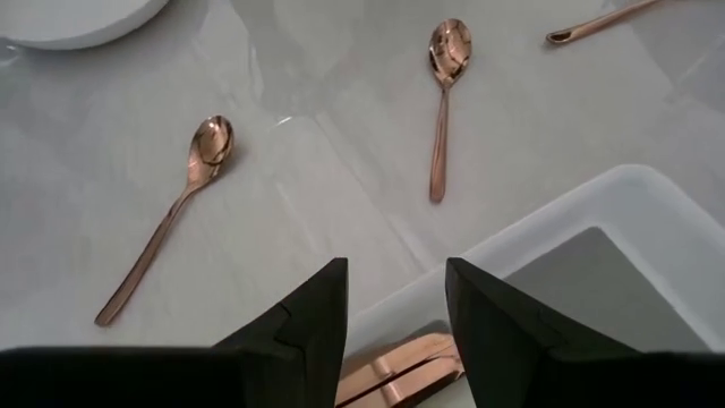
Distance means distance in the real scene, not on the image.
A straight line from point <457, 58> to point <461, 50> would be 0.3 in long.
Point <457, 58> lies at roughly 11.4 in from the camera.
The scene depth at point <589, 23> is 12.1 in.
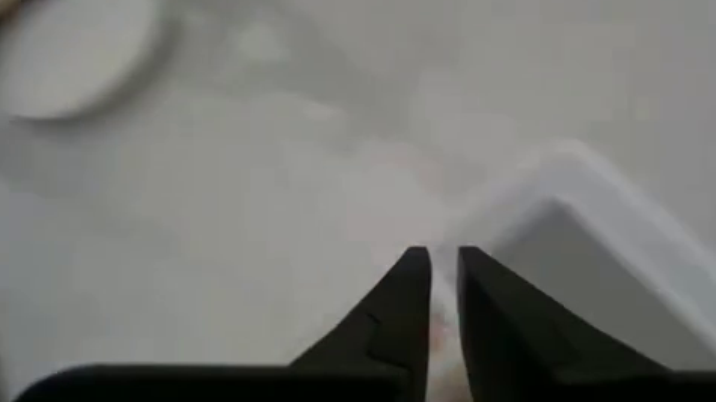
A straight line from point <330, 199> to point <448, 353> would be 6.2 in long.
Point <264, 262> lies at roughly 14.8 in from the camera.
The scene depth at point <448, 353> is 10.6 in.
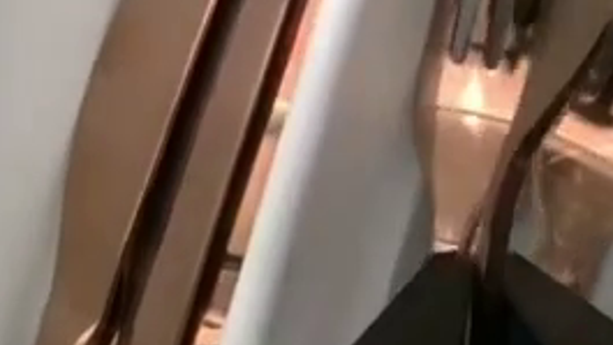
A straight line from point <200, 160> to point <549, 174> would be 2.4 in long.
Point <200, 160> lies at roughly 5.4 in from the camera.
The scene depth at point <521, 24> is 4.6 in.
